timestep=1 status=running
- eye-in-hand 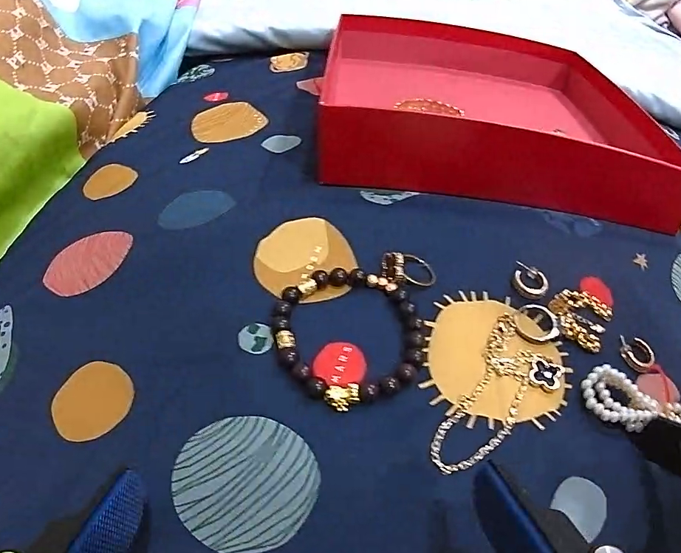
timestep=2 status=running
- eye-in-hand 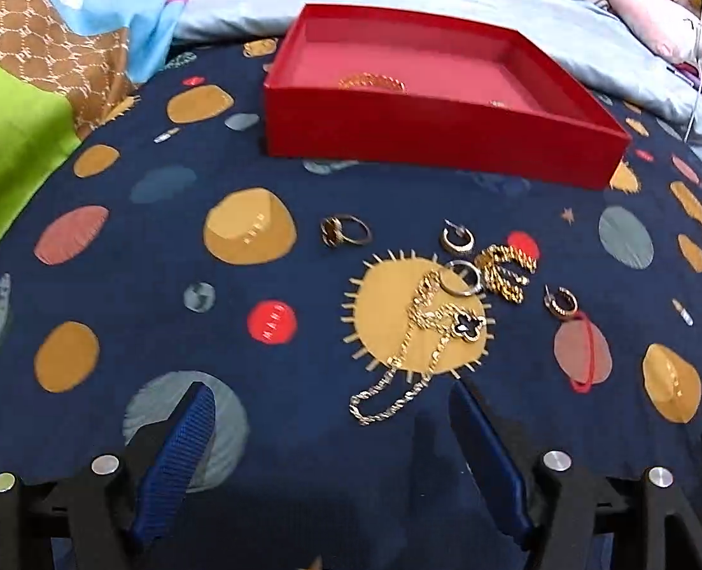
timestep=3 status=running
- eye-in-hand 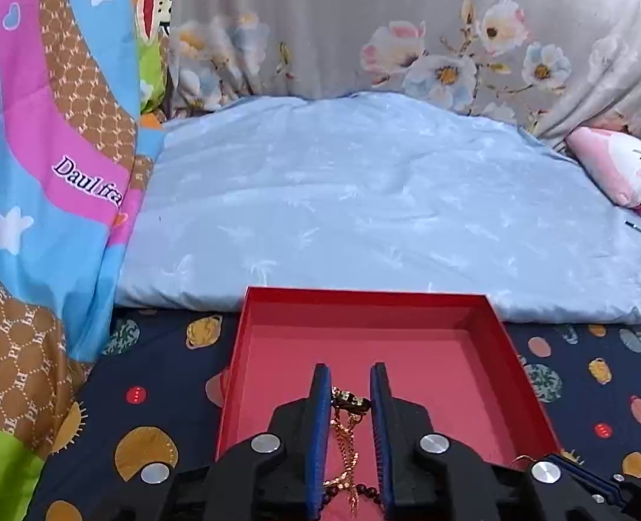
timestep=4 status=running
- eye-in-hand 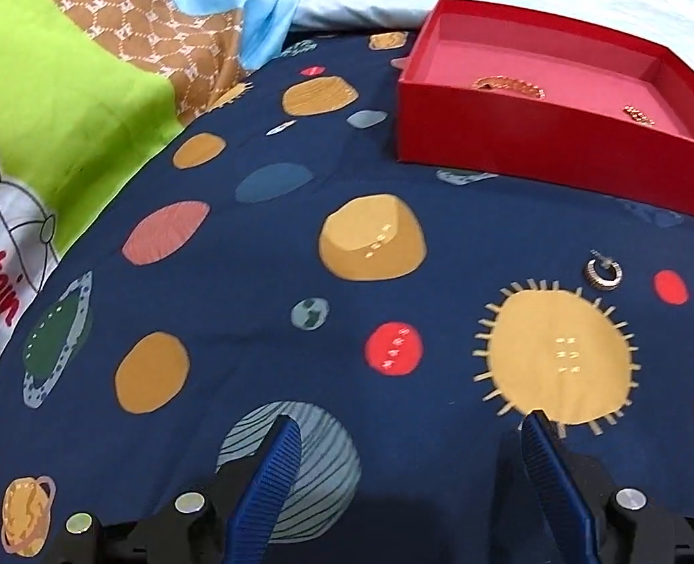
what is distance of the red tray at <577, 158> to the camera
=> approximately 18.2 cm
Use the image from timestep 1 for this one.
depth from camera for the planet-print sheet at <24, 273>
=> approximately 19.6 cm
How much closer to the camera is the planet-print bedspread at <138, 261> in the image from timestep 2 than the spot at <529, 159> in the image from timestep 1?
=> 5.1 cm
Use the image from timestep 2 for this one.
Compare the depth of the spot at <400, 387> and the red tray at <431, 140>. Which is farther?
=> the red tray at <431, 140>
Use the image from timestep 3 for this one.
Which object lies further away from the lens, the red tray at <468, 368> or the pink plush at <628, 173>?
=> the pink plush
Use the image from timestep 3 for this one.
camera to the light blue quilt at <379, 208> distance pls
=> approximately 51.3 cm
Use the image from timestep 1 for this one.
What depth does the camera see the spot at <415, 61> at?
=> approximately 40.7 cm
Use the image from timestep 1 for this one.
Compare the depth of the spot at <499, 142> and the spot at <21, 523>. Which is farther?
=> the spot at <499, 142>
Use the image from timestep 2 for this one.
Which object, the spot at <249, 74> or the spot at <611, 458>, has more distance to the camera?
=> the spot at <249, 74>
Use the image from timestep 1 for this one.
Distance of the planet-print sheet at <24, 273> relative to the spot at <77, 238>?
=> approximately 3.5 cm
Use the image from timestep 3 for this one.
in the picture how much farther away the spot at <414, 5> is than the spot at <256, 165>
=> approximately 17.4 cm
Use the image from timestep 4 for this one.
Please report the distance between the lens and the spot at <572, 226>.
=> approximately 17.9 cm
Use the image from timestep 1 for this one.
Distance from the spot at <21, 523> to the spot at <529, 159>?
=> approximately 28.0 cm
